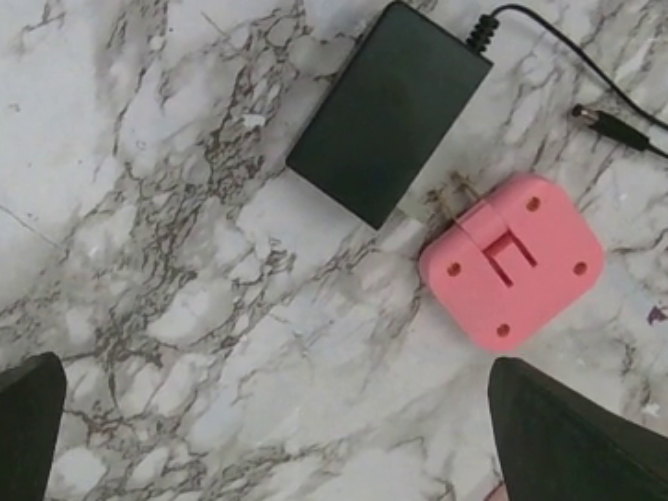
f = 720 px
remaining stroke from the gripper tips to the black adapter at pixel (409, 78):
14 cm
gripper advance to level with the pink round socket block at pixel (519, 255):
11 cm
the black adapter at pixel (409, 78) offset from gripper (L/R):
Right 4 cm
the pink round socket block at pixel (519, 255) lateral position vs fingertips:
Right 9 cm
